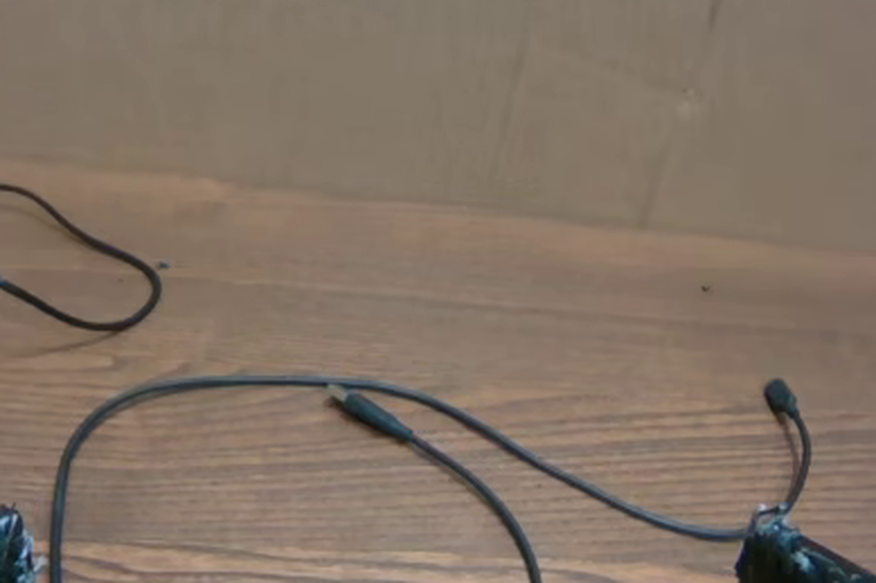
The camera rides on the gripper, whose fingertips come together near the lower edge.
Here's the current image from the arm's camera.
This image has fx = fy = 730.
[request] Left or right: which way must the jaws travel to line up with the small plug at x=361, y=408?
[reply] left
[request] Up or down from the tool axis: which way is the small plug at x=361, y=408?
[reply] down
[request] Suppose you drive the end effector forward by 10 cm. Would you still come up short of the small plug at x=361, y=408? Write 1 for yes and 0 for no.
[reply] 1
